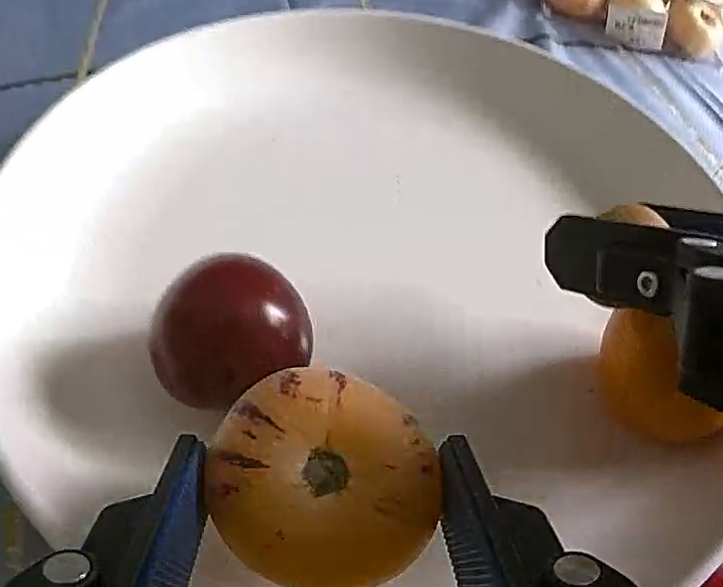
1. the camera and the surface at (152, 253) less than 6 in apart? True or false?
False
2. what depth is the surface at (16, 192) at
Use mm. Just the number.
173
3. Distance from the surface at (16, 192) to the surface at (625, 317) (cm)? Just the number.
18.6
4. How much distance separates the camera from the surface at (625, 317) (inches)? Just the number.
6.3
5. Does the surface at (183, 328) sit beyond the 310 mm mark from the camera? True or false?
False
